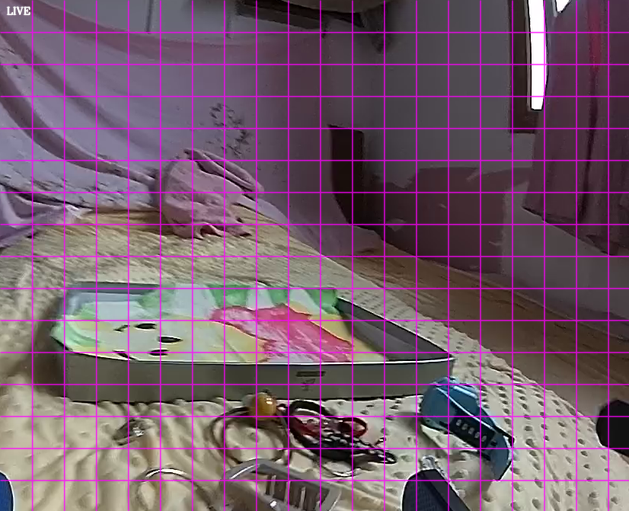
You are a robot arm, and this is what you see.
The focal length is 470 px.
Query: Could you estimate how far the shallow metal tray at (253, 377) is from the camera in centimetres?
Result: Looking through the camera, the shallow metal tray at (253, 377) is about 32.8cm away.
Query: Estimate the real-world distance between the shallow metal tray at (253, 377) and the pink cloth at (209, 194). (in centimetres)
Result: The actual distance between the shallow metal tray at (253, 377) and the pink cloth at (209, 194) is close to 116.8cm.
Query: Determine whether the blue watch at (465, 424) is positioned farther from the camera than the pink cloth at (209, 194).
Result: No.
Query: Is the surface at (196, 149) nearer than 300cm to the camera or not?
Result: Yes.
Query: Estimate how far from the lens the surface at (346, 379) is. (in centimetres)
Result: The surface at (346, 379) appears at a camera distance of 36.5cm.
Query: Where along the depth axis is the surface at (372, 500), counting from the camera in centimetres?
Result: The picture puts the surface at (372, 500) at a depth of 23.6cm.
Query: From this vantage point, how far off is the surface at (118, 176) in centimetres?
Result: Seen from the camera, the surface at (118, 176) lies at a depth of 146.4cm.
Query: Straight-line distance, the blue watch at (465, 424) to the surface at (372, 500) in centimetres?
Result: The distance separating the blue watch at (465, 424) and the surface at (372, 500) is roughly 11.5cm.
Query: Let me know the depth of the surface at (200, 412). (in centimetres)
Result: From where the picture was taken, the surface at (200, 412) is about 29.5cm away.
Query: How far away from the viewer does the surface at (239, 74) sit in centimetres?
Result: The estimated depth of the surface at (239, 74) from the camera is 190.3cm.
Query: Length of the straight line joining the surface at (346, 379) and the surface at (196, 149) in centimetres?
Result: The vector from the surface at (346, 379) to the surface at (196, 149) has a length of 142.9cm.
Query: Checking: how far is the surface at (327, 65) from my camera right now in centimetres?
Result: From where the picture was taken, the surface at (327, 65) is about 207.5cm away.
